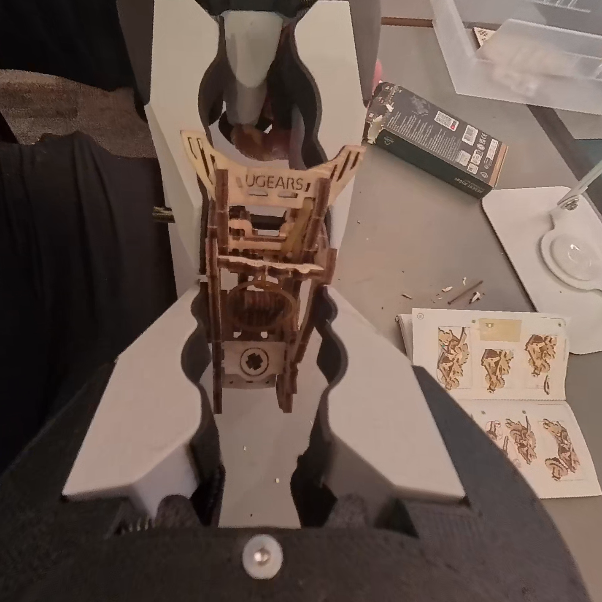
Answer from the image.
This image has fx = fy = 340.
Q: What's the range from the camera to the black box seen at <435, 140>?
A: Somewhere near 46.4 centimetres.
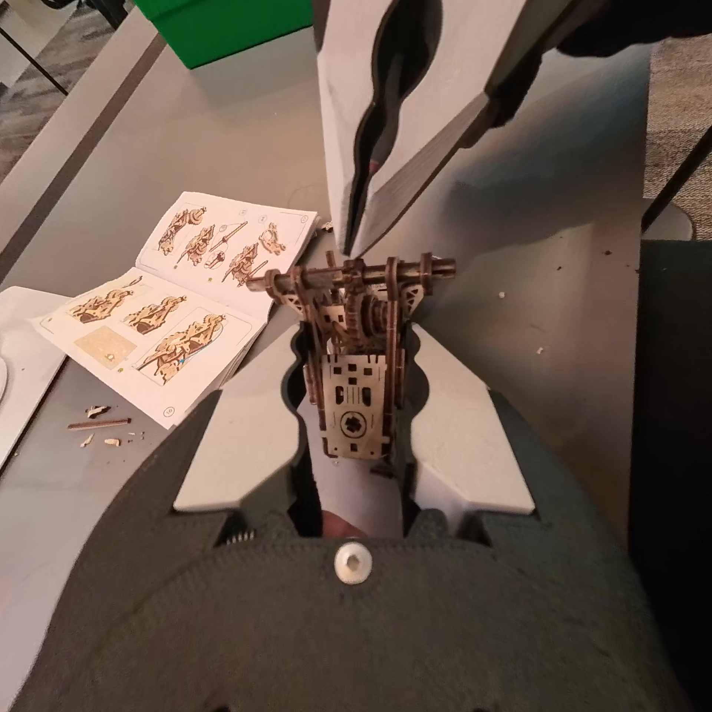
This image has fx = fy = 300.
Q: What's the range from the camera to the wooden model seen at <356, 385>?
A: Somewhere near 13.3 centimetres.
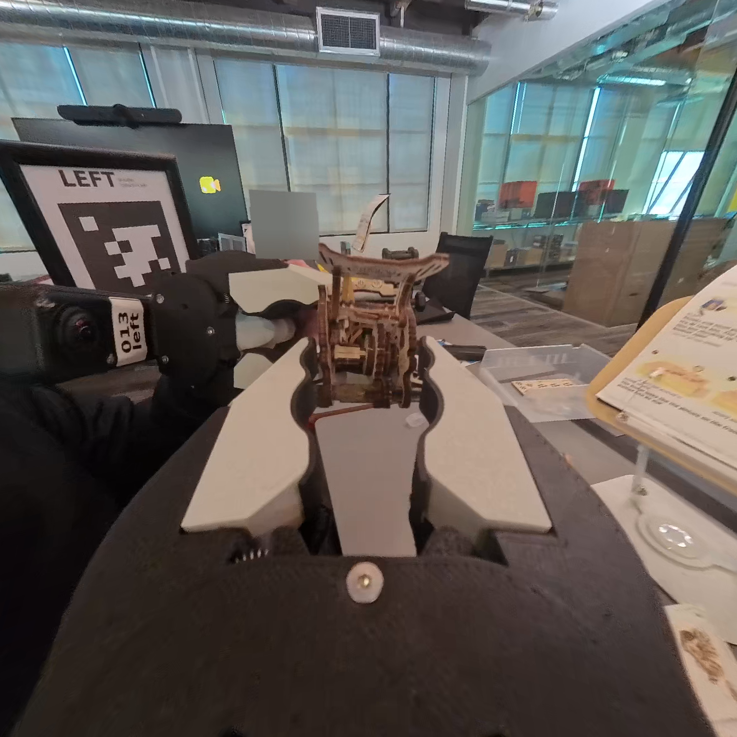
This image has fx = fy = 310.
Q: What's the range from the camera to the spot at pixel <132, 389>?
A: Somewhere near 223.1 centimetres.
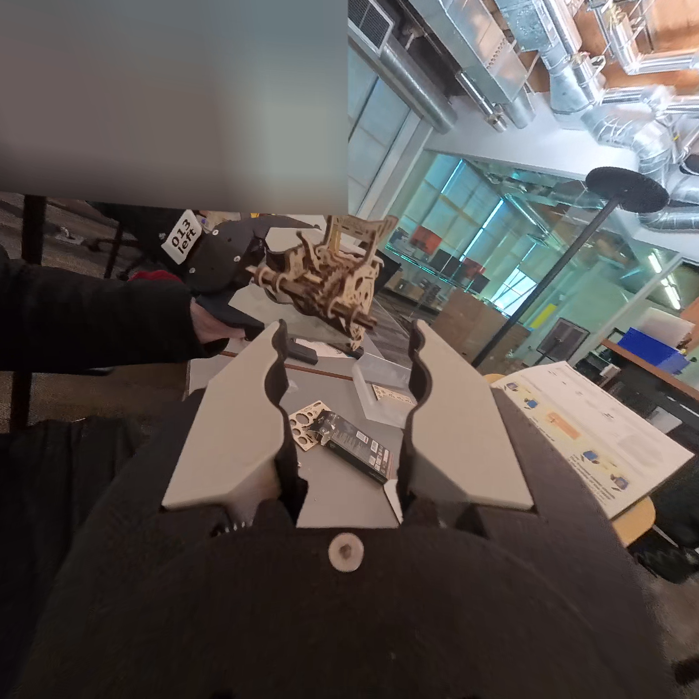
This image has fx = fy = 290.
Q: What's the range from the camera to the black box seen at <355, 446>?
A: Somewhere near 66.5 centimetres.
